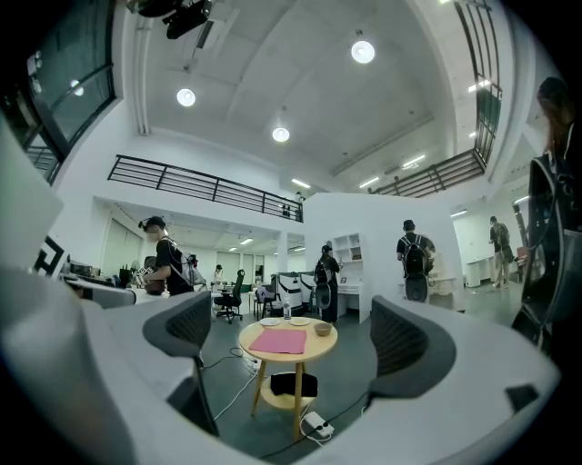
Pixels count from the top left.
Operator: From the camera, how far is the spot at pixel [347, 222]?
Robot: I'd say 3.4 m.
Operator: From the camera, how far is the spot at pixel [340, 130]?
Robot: I'd say 4.1 m.
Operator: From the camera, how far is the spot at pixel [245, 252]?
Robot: I'd say 6.5 m.
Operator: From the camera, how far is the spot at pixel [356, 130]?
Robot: I'd say 4.0 m.
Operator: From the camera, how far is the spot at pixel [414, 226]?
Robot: I'd say 1.8 m.
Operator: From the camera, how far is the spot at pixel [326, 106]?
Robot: I'd say 3.3 m.
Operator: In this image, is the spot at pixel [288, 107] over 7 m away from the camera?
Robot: Nope
